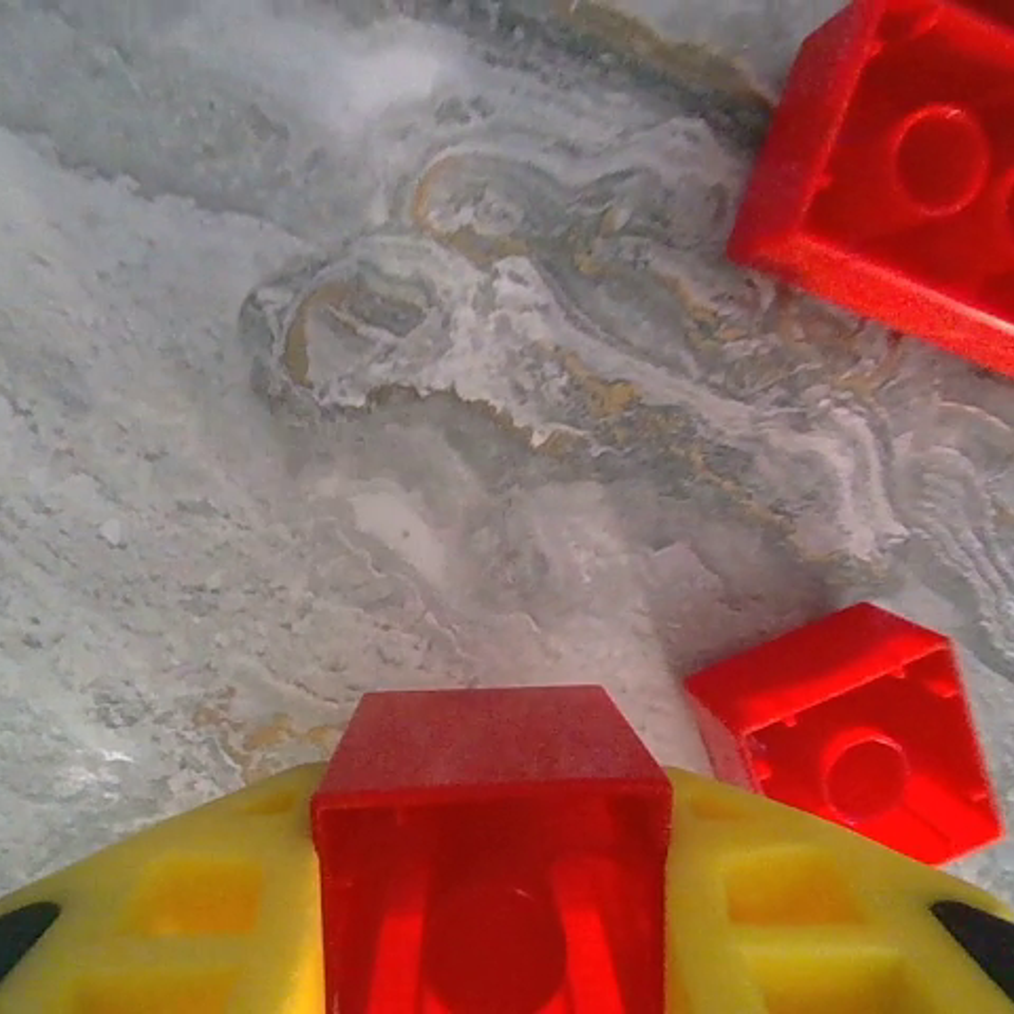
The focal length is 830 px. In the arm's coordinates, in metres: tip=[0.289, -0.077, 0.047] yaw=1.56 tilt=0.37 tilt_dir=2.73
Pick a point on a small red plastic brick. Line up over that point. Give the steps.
Small red plastic brick: pixel (495, 846)
Spot straight below the gripper: (486, 820)
Offset right in the picture ≈ -0.003 m
Offset up in the picture ≈ 0.008 m, after correcting for the viewing angle (in raw pixels, the point is below the landing spot)
Picture right, in the arm's axes = (cos(yaw), sin(yaw)) = (cos(1.56), sin(1.56)) = (0.011, 1.000)
Picture up, in the arm's axes = (-sin(yaw), cos(yaw)) = (-1.000, 0.011)
Move = offset right × picture right + offset up × picture up = -0.003 × (0.011, 1.000) + 0.008 × (-1.000, 0.011) = (-0.008, -0.003) m
New position = tip + move = (0.289, -0.077) + (-0.008, -0.003) = (0.281, -0.080) m
Length of the move = √((-0.008)² + (-0.003)²) = 0.009 m
Already lined up (within 0.02 m)? 0.009 < 0.02, so yes
